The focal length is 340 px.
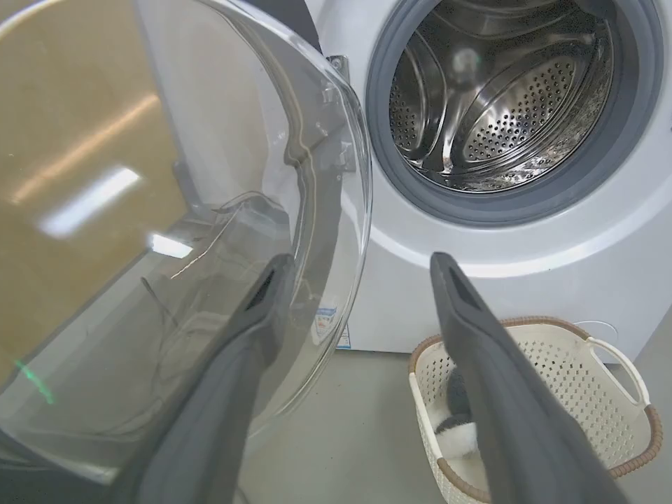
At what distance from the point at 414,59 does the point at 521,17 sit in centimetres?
21.2

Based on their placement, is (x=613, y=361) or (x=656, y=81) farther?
(x=613, y=361)

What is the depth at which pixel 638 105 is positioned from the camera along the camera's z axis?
34.2 centimetres

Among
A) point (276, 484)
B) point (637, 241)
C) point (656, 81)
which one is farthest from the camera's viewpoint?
point (276, 484)

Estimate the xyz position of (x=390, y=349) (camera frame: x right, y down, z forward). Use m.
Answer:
(0.104, 0.187, 0.650)

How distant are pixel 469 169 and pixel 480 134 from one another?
0.085 metres

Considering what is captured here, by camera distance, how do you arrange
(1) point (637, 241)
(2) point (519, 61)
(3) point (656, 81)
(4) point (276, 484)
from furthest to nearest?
(2) point (519, 61) → (4) point (276, 484) → (1) point (637, 241) → (3) point (656, 81)

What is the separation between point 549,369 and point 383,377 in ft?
0.952

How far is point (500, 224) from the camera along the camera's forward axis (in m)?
0.469

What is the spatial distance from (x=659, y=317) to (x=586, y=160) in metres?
0.307

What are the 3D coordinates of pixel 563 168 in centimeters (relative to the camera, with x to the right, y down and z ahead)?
(30.6, -11.3, 42.9)

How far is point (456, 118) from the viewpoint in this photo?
0.735m

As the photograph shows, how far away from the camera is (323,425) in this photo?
0.594 metres

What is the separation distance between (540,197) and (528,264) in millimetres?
106

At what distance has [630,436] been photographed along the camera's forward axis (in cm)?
39.9

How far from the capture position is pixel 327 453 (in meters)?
0.555

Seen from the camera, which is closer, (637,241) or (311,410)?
(637,241)

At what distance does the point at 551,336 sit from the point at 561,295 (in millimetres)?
76

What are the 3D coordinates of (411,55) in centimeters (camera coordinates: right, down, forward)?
(15.2, -40.2, 67.5)

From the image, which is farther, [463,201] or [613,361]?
[613,361]

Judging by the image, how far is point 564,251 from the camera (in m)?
0.467

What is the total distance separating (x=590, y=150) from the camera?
1.322 feet

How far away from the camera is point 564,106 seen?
63.3 centimetres
